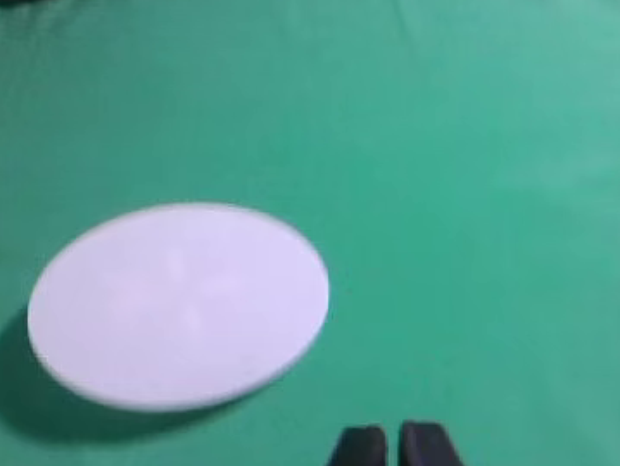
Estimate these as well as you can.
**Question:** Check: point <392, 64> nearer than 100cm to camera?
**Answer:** yep

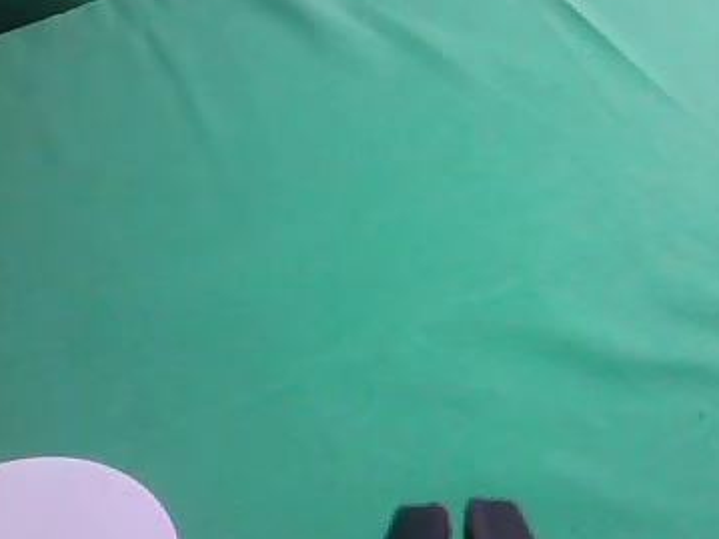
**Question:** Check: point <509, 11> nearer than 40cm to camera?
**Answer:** nope

